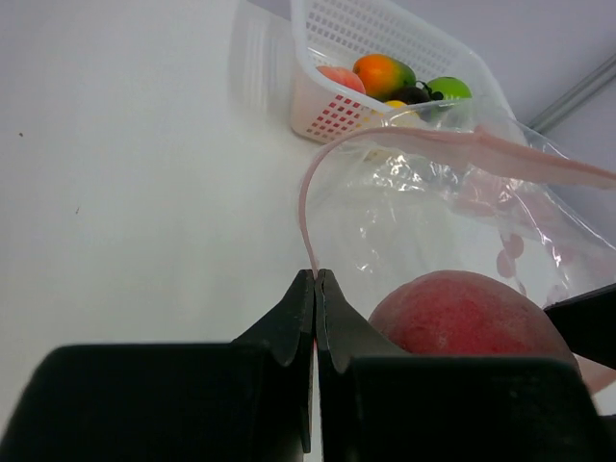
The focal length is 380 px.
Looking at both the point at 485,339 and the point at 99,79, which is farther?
the point at 99,79

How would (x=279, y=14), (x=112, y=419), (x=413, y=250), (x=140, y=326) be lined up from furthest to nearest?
(x=279, y=14)
(x=413, y=250)
(x=140, y=326)
(x=112, y=419)

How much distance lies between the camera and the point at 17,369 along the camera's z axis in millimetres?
225

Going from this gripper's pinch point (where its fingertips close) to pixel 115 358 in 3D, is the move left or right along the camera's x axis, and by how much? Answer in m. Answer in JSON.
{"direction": "left", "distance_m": 0.019}

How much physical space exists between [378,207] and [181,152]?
0.23m

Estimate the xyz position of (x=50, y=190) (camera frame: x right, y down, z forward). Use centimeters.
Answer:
(-20.3, -3.2, 28.8)

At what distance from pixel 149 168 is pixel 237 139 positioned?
0.11 meters

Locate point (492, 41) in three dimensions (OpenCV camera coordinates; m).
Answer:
(0.318, -0.336, 0.659)

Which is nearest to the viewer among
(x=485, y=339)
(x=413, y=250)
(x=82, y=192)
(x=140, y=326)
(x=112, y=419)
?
(x=112, y=419)

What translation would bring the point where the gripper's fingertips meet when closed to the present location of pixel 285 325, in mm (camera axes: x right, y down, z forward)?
(-8, 4, -59)

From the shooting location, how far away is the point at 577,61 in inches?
27.52

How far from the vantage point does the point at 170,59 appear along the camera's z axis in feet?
1.39

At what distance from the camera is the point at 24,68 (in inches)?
12.99

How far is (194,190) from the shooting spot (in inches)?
13.78

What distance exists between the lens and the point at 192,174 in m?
0.36

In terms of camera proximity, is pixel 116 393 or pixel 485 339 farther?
pixel 485 339

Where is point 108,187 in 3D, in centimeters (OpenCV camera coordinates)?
(-17.1, -3.7, 31.1)

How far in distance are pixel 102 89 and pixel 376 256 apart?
0.32m

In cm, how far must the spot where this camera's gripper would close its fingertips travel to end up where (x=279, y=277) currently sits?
20.0

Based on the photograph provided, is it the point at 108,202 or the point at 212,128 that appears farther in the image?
the point at 212,128

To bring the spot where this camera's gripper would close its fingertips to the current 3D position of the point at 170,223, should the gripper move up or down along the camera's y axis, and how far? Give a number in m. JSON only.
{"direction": "up", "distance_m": 0.026}

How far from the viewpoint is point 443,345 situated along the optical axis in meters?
0.10

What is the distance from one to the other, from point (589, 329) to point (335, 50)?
1.815 ft

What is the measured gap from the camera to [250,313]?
12.37 inches

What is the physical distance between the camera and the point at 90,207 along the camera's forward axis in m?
0.30

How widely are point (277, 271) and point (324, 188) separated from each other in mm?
131

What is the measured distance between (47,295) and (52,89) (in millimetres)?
195
